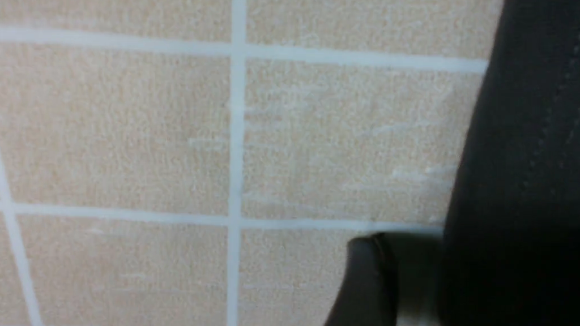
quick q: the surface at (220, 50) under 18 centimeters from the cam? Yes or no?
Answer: yes
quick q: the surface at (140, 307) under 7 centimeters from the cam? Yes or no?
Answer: no
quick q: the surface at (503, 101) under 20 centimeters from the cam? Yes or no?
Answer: yes
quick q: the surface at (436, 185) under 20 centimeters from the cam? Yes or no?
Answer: yes
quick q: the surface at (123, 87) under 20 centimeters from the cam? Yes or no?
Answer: yes
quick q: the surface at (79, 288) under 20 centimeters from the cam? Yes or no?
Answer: yes
